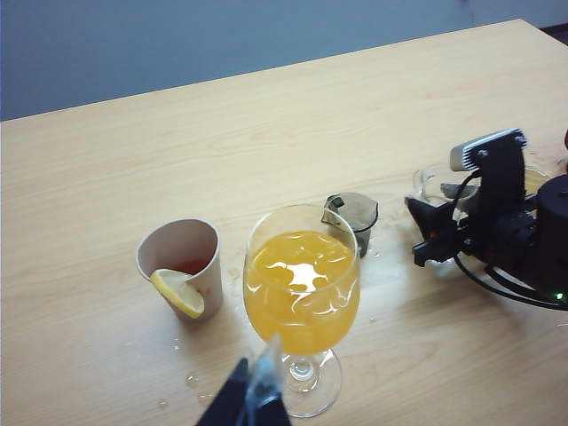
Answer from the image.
What is the camera-relative position of the cup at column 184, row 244, in inches, with the axes x right, y down, z forward?
-4.3, 1.2, 16.2
Assuming the axes x right, y down, z forward, what is the location of the juice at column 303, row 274 in inches relative to the camera?
0.3, 1.5, 9.9
